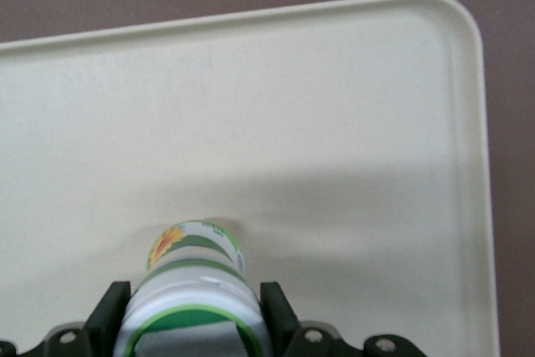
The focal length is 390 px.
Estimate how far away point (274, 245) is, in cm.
23.1
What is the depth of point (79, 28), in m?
0.222
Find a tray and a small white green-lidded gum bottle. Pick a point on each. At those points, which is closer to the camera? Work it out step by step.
Tray: at (319, 128), depth ≈ 22.5 cm
Small white green-lidded gum bottle: at (193, 342), depth ≈ 11.8 cm
Comparison: 11.8 < 22.5
Closer to the camera: small white green-lidded gum bottle
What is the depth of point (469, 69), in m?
0.218
